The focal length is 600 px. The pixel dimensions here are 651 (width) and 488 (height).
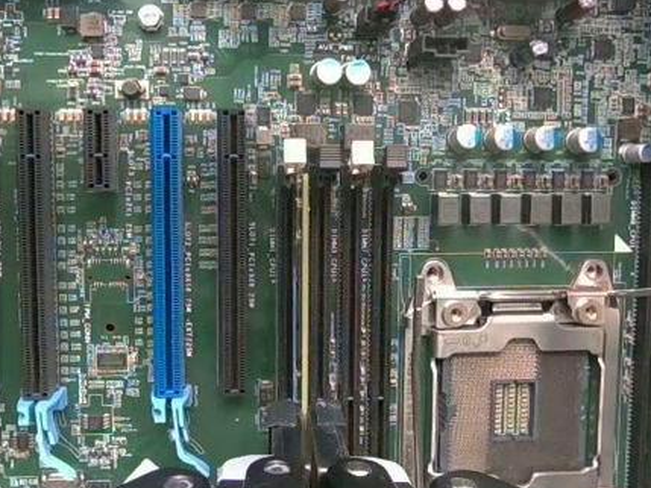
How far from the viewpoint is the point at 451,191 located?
0.665ft

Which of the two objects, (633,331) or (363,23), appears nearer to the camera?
(363,23)

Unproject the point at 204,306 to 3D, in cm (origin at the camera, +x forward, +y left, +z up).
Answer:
(19.3, 4.0, -2.1)

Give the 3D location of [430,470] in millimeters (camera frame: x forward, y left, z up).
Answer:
(209, -35, -76)

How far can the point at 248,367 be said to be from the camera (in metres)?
0.197

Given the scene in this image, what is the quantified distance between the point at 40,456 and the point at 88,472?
0.054ft

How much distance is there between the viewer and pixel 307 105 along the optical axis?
7.54 inches

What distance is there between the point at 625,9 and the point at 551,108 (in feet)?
0.134

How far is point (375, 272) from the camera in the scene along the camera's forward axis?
0.652ft

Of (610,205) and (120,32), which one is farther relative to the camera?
(610,205)

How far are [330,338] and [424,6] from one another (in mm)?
109

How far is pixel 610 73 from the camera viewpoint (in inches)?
8.24

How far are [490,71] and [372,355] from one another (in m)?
0.102

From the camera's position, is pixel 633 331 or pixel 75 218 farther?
pixel 633 331

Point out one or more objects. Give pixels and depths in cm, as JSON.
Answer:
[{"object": "thin green ram stick", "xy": [302, 302], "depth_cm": 19.0}, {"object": "silver processor socket", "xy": [512, 387], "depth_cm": 21.1}, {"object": "green motherboard", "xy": [128, 258], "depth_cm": 18.7}]

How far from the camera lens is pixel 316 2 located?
0.189 meters

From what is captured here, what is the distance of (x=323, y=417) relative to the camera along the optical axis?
0.149m

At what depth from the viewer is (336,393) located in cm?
20.1
